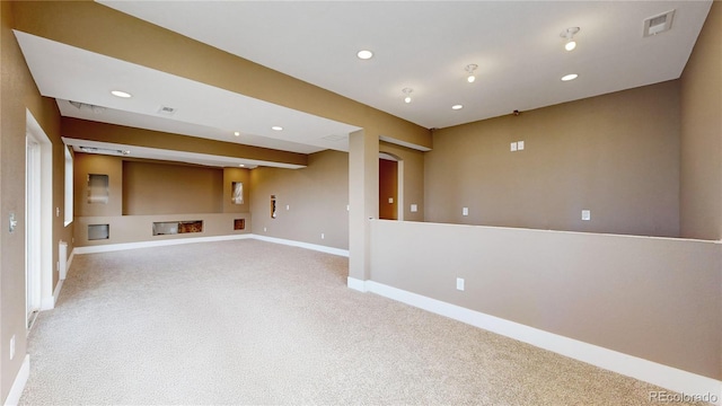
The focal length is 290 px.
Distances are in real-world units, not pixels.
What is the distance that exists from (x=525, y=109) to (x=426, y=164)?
1826 millimetres

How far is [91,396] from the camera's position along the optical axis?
191cm

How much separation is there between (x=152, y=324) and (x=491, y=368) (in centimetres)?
331

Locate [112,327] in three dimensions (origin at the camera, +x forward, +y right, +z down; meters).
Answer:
(2.93, -2.55, 1.28)

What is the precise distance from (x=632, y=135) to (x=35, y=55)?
582 centimetres

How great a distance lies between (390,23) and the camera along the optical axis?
226cm

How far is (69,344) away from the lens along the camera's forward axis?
2.58m

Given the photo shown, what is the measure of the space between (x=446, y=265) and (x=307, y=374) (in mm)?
1947

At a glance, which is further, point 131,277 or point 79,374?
point 131,277

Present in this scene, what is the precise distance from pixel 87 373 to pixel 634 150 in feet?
19.0

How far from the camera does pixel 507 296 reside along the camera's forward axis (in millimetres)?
2875

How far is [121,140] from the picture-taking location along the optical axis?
16.9 ft

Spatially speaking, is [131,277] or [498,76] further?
[131,277]

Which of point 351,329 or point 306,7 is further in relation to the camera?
point 351,329

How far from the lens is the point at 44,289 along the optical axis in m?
3.37

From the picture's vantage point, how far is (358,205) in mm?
4258

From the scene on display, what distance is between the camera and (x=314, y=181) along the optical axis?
7.67m

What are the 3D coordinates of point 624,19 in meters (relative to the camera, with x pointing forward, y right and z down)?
(2.20, 2.02, -1.41)

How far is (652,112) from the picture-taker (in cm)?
327

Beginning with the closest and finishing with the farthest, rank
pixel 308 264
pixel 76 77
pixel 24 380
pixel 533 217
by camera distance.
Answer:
pixel 24 380, pixel 76 77, pixel 533 217, pixel 308 264

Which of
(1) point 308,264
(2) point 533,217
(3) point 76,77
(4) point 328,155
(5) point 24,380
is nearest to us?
(5) point 24,380

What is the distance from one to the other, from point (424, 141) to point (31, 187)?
540 cm

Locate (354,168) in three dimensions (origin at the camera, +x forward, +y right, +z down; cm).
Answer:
(427, -9, -51)
